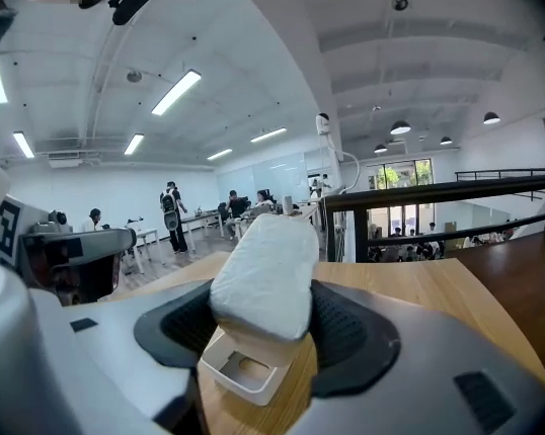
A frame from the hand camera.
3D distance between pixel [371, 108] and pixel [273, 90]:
3.25 metres
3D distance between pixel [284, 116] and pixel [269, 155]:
1.45 metres
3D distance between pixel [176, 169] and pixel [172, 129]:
1.76 metres
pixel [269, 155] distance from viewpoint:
5.37 metres
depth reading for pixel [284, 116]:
4.58 metres
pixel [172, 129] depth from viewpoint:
3.88 metres
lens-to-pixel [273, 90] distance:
3.15 metres
